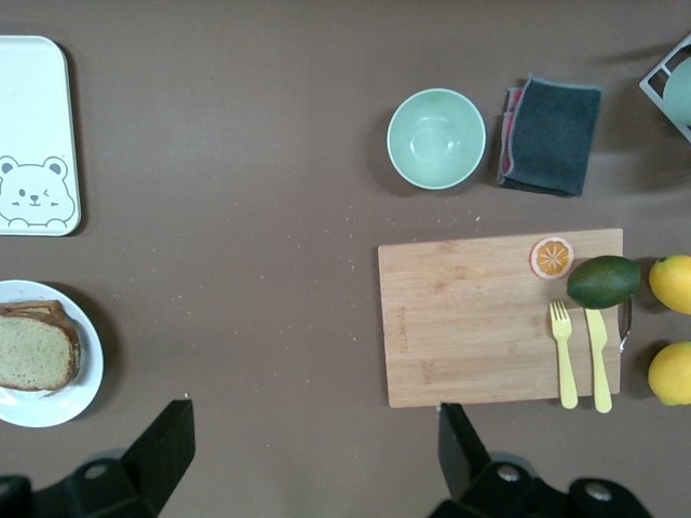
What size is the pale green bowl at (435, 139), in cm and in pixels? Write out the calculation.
Actual span ≈ 12.1 cm
Opposite edges: (436, 89), (436, 189)
Span in pixels = 189 - 89 = 100 px
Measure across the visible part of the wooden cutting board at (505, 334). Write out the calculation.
Actual span ≈ 23.6 cm
Opposite edges: (499, 237), (510, 400)
Span in pixels = sqrt((510 - 499)^2 + (400 - 237)^2) = 163 px
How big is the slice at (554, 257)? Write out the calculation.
Actual span ≈ 5.8 cm
Opposite edges: (530, 257), (573, 257)
Span in pixels = 573 - 530 = 43 px
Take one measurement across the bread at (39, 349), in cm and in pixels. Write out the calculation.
Actual span ≈ 12.3 cm
Opposite edges: (39, 301), (39, 390)
Span in pixels = 390 - 301 = 89 px
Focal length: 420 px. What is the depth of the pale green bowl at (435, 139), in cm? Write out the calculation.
Distance = focal length * actual span / span in pixels = 420 * 12.1 / 100 = 50.8 cm
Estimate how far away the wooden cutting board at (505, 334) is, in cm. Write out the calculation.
Distance = focal length * actual span / span in pixels = 420 * 23.6 / 163 = 60.8 cm
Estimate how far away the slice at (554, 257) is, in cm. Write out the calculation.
Distance = focal length * actual span / span in pixels = 420 * 5.8 / 43 = 56.7 cm
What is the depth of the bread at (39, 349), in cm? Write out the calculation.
Distance = focal length * actual span / span in pixels = 420 * 12.3 / 89 = 58.0 cm
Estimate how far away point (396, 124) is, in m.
0.520
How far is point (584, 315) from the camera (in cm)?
57.2
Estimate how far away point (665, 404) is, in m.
0.568
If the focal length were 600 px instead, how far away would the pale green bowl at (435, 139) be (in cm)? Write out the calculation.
Distance = focal length * actual span / span in pixels = 600 * 12.1 / 100 = 72.6 cm
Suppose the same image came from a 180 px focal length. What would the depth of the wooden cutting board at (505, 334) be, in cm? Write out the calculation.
Distance = focal length * actual span / span in pixels = 180 * 23.6 / 163 = 26.1 cm
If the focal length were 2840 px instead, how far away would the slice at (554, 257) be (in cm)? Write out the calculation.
Distance = focal length * actual span / span in pixels = 2840 * 5.8 / 43 = 383.1 cm
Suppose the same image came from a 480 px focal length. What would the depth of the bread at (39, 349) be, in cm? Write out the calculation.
Distance = focal length * actual span / span in pixels = 480 * 12.3 / 89 = 66.3 cm
